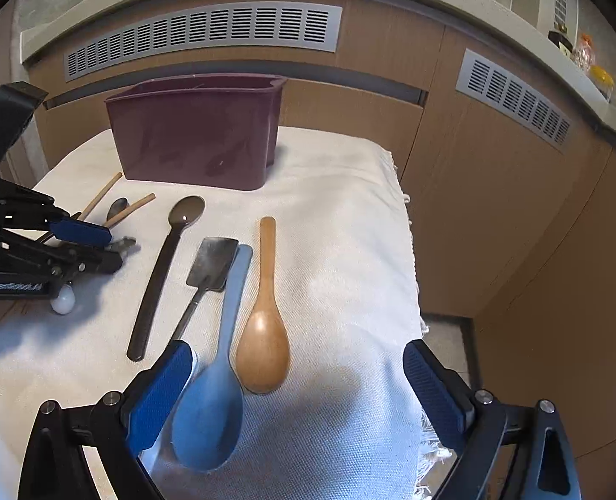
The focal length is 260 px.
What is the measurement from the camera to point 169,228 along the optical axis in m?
0.201

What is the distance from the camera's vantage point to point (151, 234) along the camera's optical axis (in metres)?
0.192

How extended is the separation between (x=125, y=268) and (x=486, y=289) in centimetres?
76.0

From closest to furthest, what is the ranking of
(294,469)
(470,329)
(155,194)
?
(294,469) < (155,194) < (470,329)

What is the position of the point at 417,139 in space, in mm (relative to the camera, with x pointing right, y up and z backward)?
(179, 183, -378)

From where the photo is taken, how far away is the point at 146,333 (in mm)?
132

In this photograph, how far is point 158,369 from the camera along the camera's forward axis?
0.078 m

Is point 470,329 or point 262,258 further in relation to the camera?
point 470,329

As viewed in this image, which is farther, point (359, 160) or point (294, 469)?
point (359, 160)

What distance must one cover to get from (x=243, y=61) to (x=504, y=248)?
2.120 feet

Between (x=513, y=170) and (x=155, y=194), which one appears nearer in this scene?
(x=155, y=194)

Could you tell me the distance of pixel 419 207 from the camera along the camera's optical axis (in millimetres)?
466

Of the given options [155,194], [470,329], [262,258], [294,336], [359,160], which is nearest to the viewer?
[294,336]

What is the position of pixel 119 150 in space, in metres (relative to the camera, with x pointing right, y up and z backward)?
(-0.205, 0.114, -0.220)

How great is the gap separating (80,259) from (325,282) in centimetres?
16.9

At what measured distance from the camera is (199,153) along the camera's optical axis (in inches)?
8.76

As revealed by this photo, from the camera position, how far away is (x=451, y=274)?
22.51 inches

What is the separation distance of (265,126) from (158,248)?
0.136m

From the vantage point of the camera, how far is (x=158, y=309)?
147mm

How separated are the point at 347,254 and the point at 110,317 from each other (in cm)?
17.5

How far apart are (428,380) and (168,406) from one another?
3.91 inches

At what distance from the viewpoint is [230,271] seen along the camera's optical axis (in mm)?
174

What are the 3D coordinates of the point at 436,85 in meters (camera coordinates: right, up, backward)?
(0.198, 0.255, -0.310)
